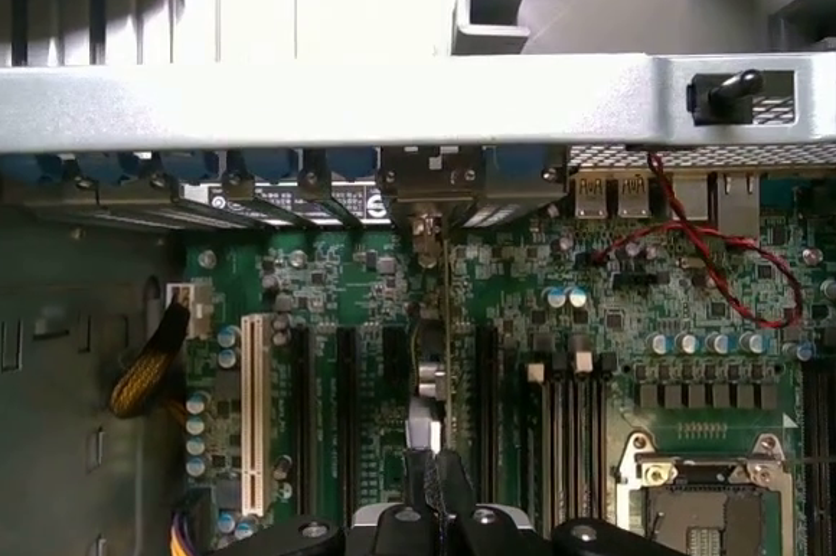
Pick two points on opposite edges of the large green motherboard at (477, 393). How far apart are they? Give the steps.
Real size: about 28.0 cm
Edge pixels: (192, 393), (822, 393)
Apparent size = 822 - 192 = 630 px
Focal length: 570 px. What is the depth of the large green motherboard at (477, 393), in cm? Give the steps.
Depth = focal length * real size / apparent size = 570 * 28.0 / 630 = 25.3 cm
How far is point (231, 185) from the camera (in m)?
0.15
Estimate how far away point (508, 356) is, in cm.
25.4
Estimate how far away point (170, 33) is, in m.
0.28
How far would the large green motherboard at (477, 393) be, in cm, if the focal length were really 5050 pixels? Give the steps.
Depth = focal length * real size / apparent size = 5050 * 28.0 / 630 = 224.4 cm
